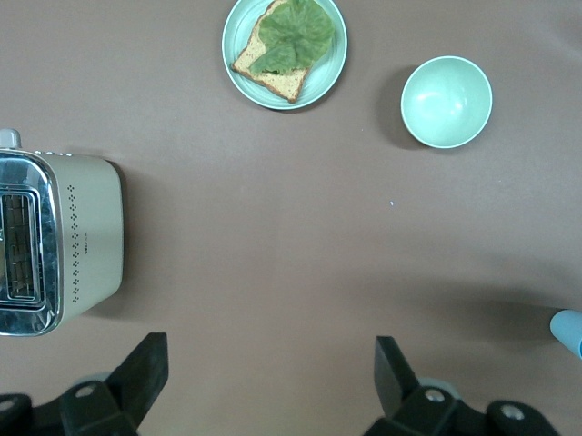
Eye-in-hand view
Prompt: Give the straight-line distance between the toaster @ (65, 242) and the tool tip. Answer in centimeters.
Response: 41.8 cm, roughly.

